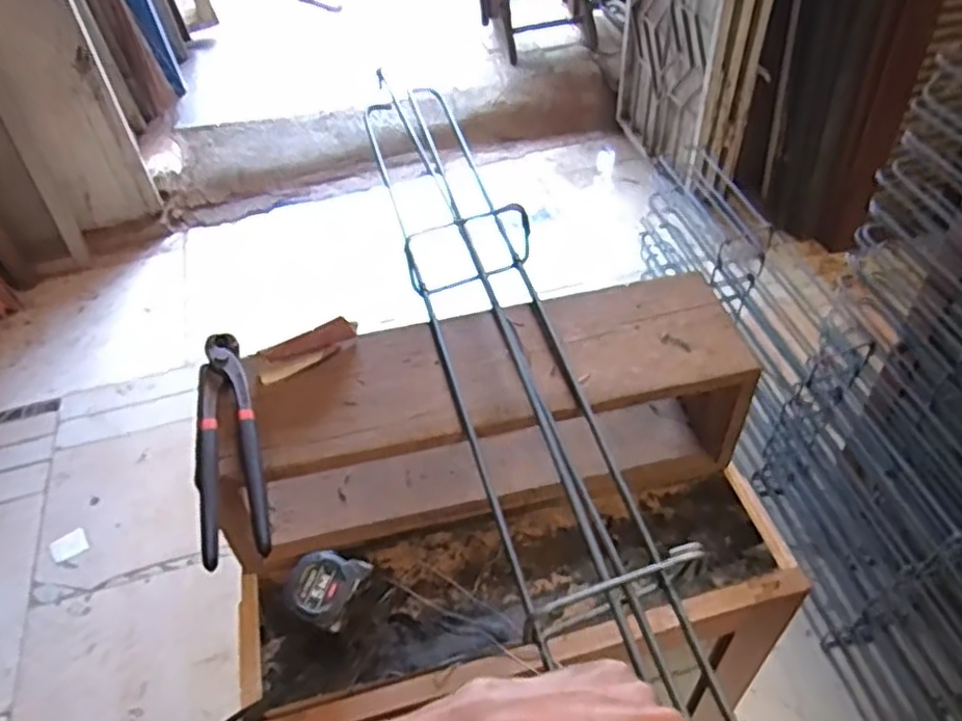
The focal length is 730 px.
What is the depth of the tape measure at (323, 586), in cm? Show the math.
Opposite edges: (340, 555), (303, 621)
Actual size ≈ 6.6 cm
Size in the image = √((340 − 303)² + (621 − 555)²) = 76 px
Distance = focal length × actual size ÷ size in the image = 730 × 6.6 ÷ 76 = 63.4 cm
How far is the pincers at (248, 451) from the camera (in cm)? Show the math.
Opposite edges: (238, 343), (257, 552)
Actual size ≈ 16.7 cm
Size in the image = √((257 − 238)² + (552 − 343)²) = 210 px
Distance = focal length × actual size ÷ size in the image = 730 × 16.7 ÷ 210 = 58.1 cm
